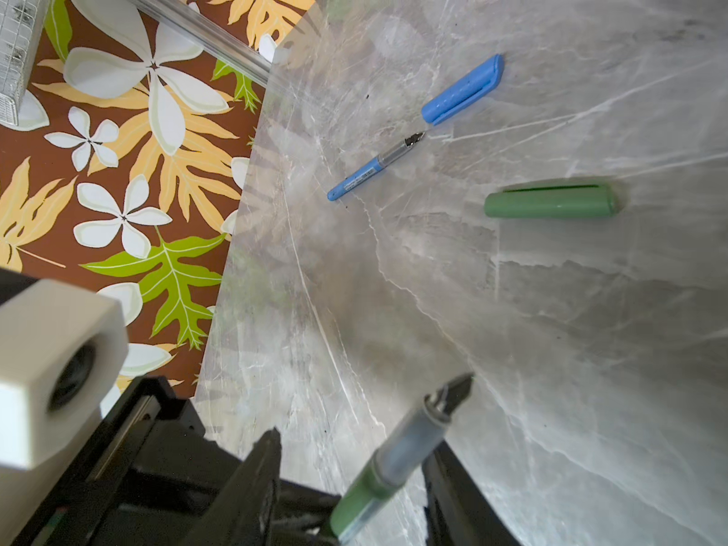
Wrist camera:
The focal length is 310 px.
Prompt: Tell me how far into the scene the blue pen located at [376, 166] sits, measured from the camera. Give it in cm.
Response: Somewhere near 27.1 centimetres.

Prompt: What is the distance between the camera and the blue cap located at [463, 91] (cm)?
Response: The blue cap located at [463, 91] sits about 21.2 centimetres away.

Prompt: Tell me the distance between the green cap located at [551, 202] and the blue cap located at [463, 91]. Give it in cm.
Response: Looks like 10.2 centimetres.

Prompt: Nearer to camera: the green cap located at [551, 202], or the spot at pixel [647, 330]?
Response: The spot at pixel [647, 330], by the look of it.

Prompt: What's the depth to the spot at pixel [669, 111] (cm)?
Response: It's about 13.9 centimetres away.

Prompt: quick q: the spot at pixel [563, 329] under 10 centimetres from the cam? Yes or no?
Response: no

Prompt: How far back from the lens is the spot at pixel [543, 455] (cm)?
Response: Maybe 14.7 centimetres.

